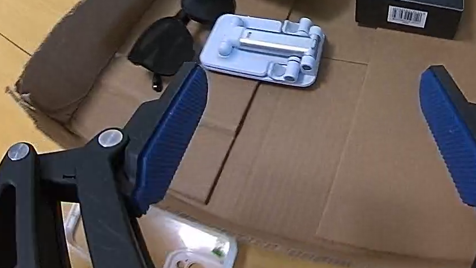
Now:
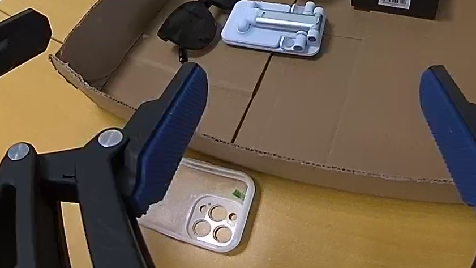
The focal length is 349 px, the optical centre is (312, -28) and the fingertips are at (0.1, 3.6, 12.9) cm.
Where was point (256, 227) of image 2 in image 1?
out of view
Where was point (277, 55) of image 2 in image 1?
[265, 85]
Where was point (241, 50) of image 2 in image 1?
[223, 77]
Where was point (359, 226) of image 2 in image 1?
out of view
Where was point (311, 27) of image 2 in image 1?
[306, 52]
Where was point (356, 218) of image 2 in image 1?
out of view
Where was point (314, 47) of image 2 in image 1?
[310, 76]
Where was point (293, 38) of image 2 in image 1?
[284, 65]
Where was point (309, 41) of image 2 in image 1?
[303, 70]
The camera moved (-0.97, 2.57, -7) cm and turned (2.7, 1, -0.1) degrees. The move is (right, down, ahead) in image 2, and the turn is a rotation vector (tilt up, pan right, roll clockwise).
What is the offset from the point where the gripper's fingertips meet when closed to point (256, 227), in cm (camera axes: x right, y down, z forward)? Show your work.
Same point in image 1: out of view, so can't triangulate
Depth by eye ≈ 22.2 cm
Right of the camera ≈ -4.5 cm
Down from the camera ≈ 20.4 cm
From the fingertips = (right, down, depth) - fingertips = (-4.5, 20.4, 22.2) - (0.1, 3.6, 12.9) = (-4.6, 16.8, 9.3) cm
Would closing now pinch that exact spot? no
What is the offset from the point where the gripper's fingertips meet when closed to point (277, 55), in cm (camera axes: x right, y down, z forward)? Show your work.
Same point in image 1: (265, 85)
Lens distortion: small
Corrected for the turn = (265, 85) rotated by (-2.7, -1, 0.1) degrees = (258, 104)
Parallax in y = 104 - 55 = 49 px
Pixels from centre = 104 - (-28) = 132 px
Depth = (focal length × move down - pixels from centre × move ahead) / parallax = (349 × 2.57 - 132 × (-7)) / 49 = (896.93 - (-924)) / 49 = 1820.93 / 49 = 37.2 cm
Right of the camera ≈ -3.9 cm
Down from the camera ≈ 9.0 cm
From the fingertips = (right, down, depth) - fingertips = (-3.9, 9.0, 37.2) - (0.1, 3.6, 12.9) = (-4.0, 5.4, 24.3) cm
Would closing now pinch that exact spot? no
